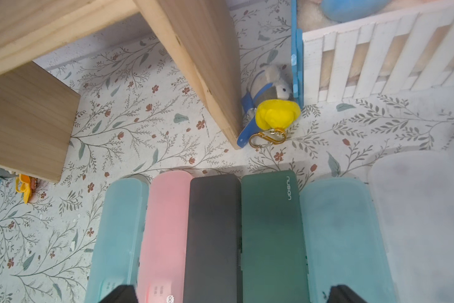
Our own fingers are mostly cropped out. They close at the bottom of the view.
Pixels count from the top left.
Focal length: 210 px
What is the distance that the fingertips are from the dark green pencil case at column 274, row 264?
It measures 15.0 cm.
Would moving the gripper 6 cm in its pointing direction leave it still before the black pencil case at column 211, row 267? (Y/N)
Y
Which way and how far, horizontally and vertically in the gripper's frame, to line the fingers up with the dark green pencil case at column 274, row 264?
It's 4.6 cm to the right and 9.5 cm down.
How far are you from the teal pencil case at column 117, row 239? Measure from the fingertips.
28.7 cm in a straight line.
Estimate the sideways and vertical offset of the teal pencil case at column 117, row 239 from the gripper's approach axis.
The in-plane displacement from the gripper axis to the teal pencil case at column 117, row 239 amounts to 17.7 cm to the left and 13.1 cm down.
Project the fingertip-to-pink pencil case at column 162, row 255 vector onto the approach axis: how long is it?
I'd say 15.4 cm.
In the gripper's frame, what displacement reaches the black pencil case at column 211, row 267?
In the end effector's own frame, reaching the black pencil case at column 211, row 267 takes a move of 2.7 cm to the left, 11.1 cm down and 11.6 cm forward.
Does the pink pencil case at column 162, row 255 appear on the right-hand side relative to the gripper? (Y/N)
N
